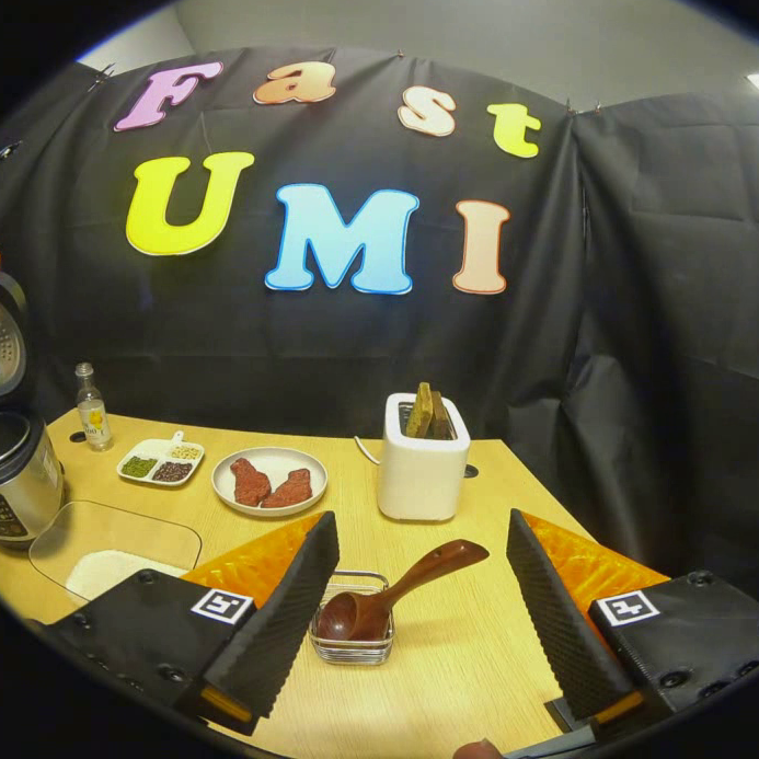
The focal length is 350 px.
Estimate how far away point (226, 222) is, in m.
0.670
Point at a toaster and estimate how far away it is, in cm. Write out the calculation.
Location: (422, 463)
Endpoints: (382, 454), (466, 461)
Span in the image = sqrt((466 - 382)^2 + (461 - 454)^2) = 84 px
True span: about 11.8 cm
Distance from the camera = focal length * true span / span in the image = 350 * 11.8 / 84 = 49.2 cm
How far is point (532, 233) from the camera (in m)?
0.951
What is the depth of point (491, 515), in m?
0.528
